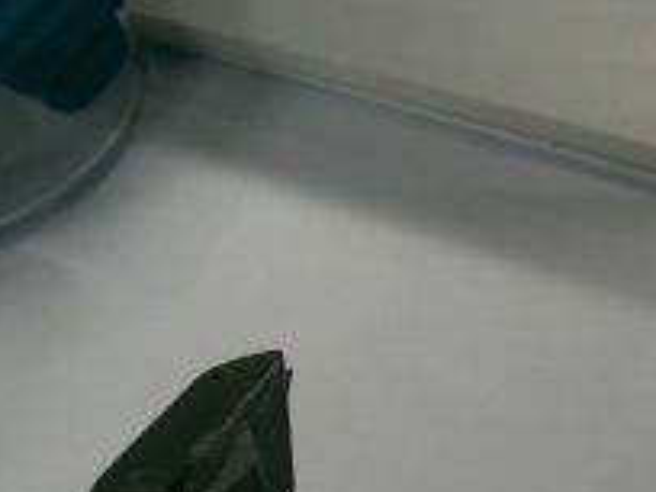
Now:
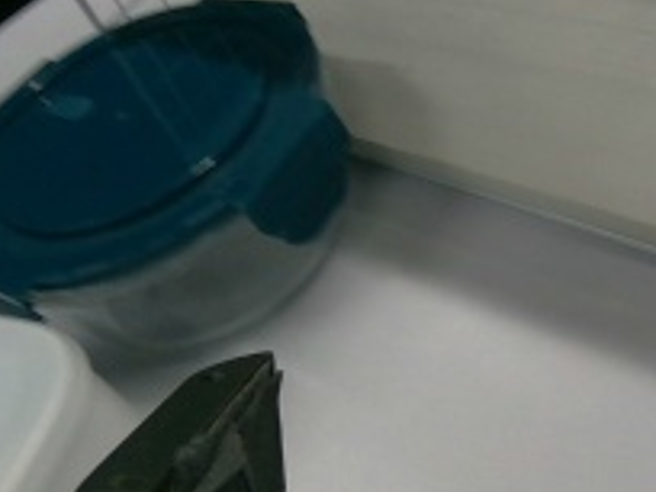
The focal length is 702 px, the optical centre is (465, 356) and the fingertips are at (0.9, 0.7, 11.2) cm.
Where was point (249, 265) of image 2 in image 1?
[22, 148]
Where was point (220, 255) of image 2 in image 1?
out of view
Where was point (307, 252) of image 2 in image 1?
[89, 132]
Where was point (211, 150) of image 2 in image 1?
out of view
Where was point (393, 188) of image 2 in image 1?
[202, 75]
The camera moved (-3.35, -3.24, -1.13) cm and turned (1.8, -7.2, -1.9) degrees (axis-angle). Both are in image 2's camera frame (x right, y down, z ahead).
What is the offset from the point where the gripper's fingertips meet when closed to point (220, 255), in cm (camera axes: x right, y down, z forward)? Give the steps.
In image 1: out of view, so can't triangulate
Depth by eye ≈ 23.8 cm
Right of the camera = (x - centre x) · depth / focal length = (220 - 465) · 23.8 / 702 = -8.3 cm
Down from the camera = (y - centre y) · depth / focal length = (255 - 356) · 23.8 / 702 = -3.4 cm
From the fingertips = (right, down, depth) - fingertips = (-8.3, -3.4, 23.8) - (0.9, 0.7, 11.2) = (-9.2, -4.1, 12.6) cm
Between the fingers? no
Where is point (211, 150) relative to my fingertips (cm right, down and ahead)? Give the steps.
In image 1: out of view, so can't triangulate
Depth by eye ≈ 22.8 cm
Right of the camera = (x - centre x) · depth / focal length = (211 - 465) · 22.8 / 702 = -8.2 cm
Down from the camera = (y - centre y) · depth / focal length = (150 - 356) · 22.8 / 702 = -6.7 cm
From the fingertips = (right, down, depth) - fingertips = (-8.2, -6.7, 22.8) - (0.9, 0.7, 11.2) = (-9.1, -7.4, 11.6) cm
Between the fingers? no
